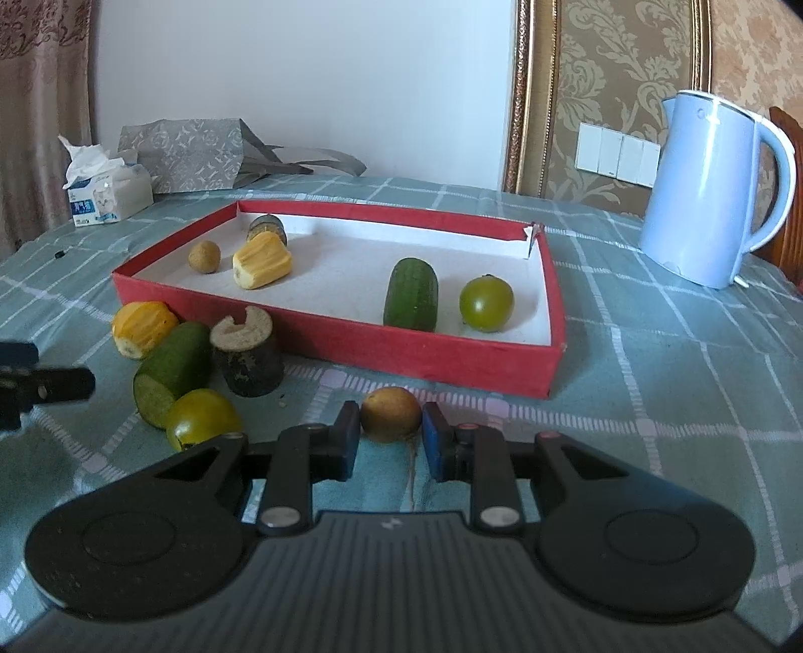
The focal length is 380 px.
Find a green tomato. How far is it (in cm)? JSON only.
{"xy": [486, 303], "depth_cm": 21.6}
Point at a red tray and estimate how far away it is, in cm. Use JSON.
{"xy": [331, 347], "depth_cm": 19.9}
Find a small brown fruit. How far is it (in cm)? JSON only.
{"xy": [390, 413], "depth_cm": 13.9}
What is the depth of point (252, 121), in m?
0.77
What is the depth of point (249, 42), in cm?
66.6
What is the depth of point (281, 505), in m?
0.06
